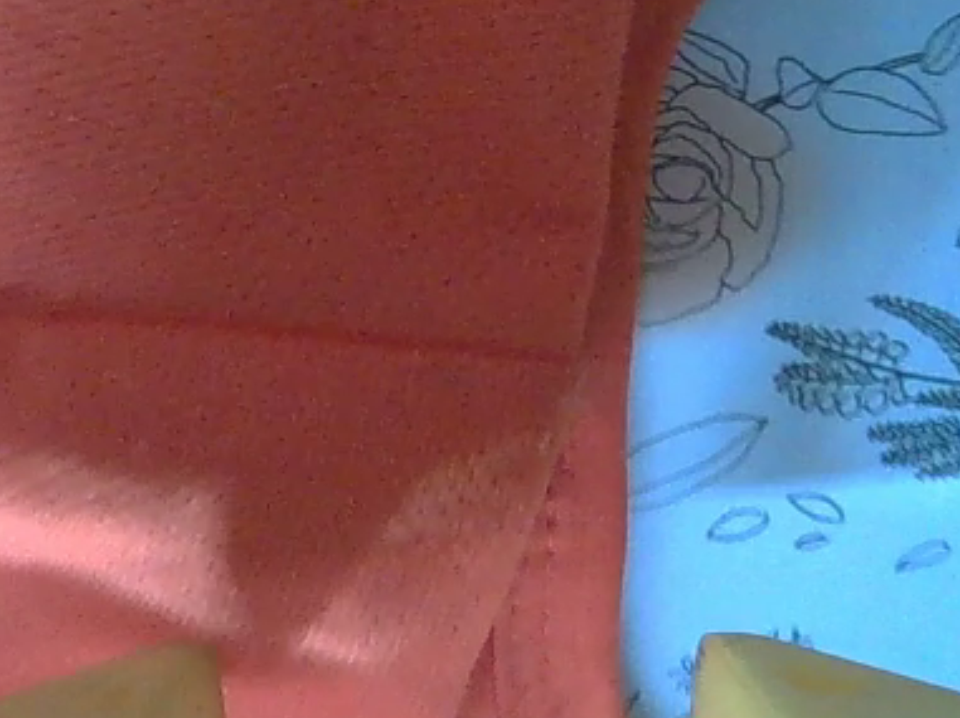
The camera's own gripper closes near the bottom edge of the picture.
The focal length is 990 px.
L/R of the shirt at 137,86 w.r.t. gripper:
Left.
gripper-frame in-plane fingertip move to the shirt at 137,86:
3cm left / 5cm up.
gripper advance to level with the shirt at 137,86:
1cm.
